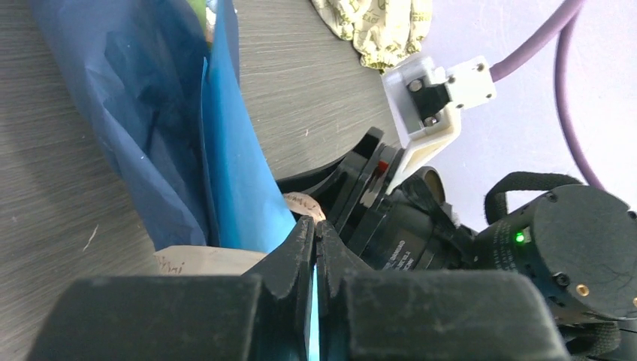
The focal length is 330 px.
point (16, 242) depth value (millimeters): 258
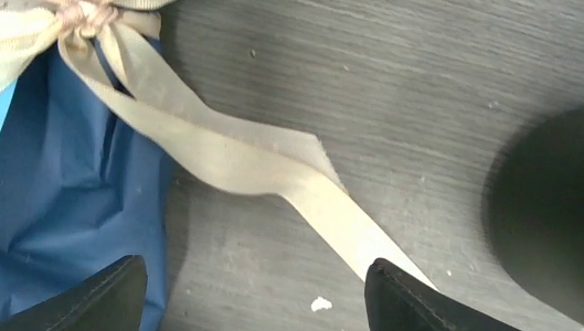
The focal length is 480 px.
point (206, 2) depth value (millimeters): 228
